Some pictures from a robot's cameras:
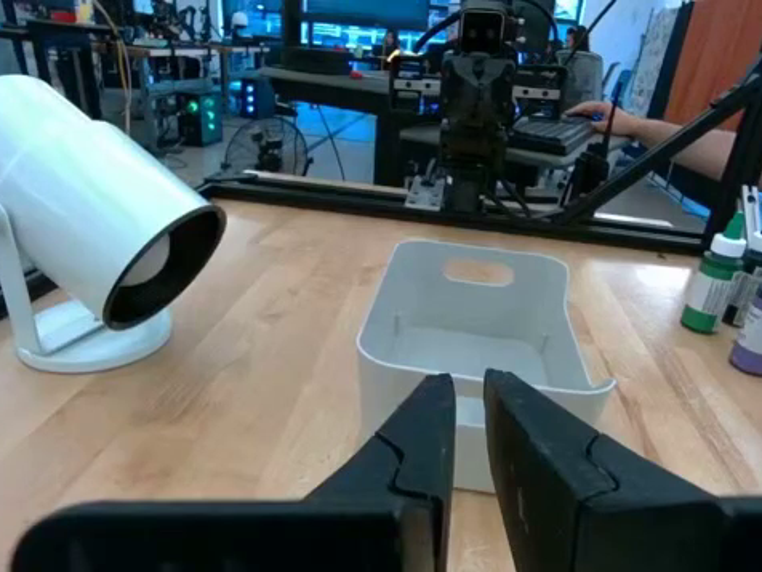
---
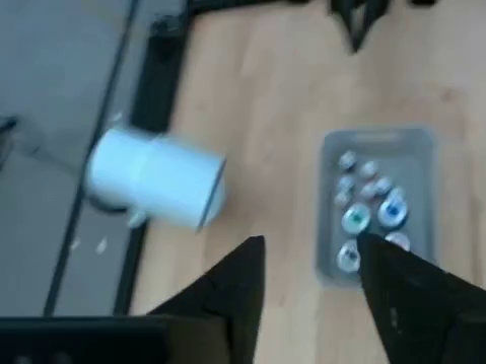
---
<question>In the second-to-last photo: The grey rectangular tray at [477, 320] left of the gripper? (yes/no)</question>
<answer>No.</answer>
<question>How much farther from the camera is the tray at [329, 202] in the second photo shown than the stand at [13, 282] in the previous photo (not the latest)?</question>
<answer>12.0 centimetres.</answer>
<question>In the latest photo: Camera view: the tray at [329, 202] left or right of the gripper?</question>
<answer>Right.</answer>
